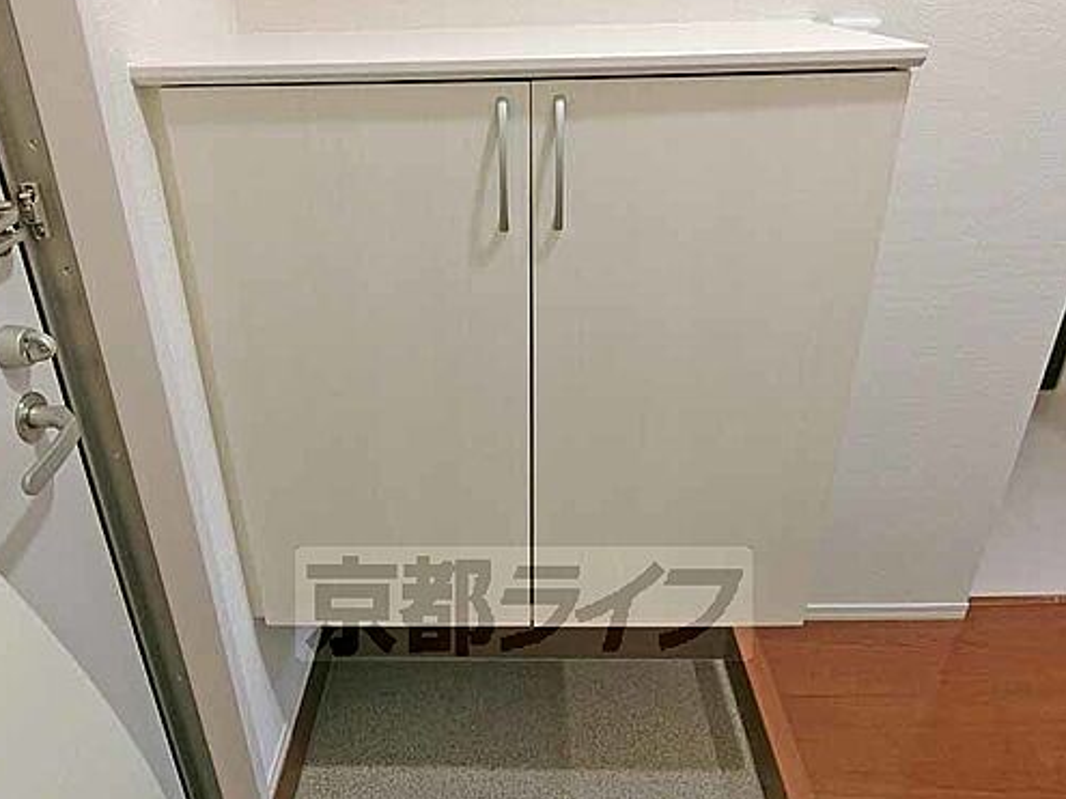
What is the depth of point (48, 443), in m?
0.719
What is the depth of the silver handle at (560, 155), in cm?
81.1
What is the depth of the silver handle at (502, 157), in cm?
81.2
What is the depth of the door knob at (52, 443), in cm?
74.7
